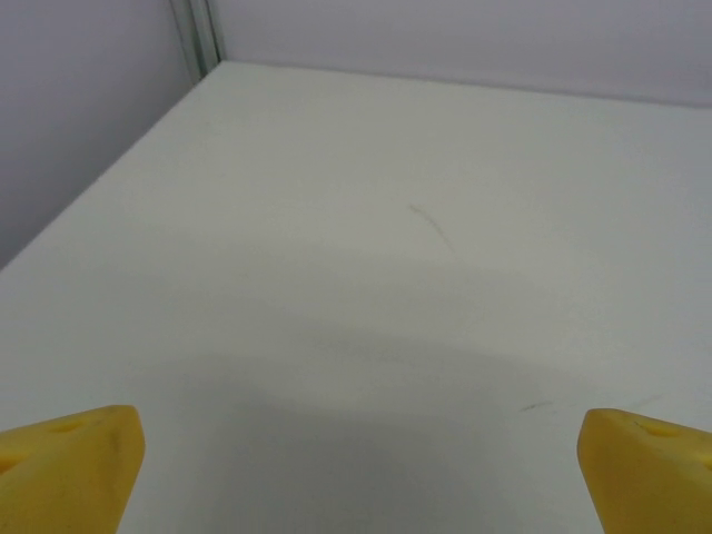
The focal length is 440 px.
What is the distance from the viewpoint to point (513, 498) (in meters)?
0.165

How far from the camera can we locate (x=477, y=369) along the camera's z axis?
0.204 m

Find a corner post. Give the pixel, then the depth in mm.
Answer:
[198,33], 443 mm

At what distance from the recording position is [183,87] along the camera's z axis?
460 mm

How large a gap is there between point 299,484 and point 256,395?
44mm

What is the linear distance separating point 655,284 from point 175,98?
451 mm

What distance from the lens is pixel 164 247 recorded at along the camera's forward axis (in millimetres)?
262

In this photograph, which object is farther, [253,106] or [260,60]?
[260,60]

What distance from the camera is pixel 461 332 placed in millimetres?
218

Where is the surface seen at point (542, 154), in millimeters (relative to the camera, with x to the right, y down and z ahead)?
(145, -86, 331)

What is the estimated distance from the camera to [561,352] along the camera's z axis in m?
0.210

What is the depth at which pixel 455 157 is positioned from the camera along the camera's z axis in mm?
328

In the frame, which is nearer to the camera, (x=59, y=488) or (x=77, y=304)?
(x=59, y=488)

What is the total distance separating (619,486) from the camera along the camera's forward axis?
0.261ft

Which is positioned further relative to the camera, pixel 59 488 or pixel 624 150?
pixel 624 150

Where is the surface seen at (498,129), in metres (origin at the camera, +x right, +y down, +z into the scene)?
(0.120, -0.113, 0.356)

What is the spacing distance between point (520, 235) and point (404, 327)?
0.103 m

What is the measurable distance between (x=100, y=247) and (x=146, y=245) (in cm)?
2.8
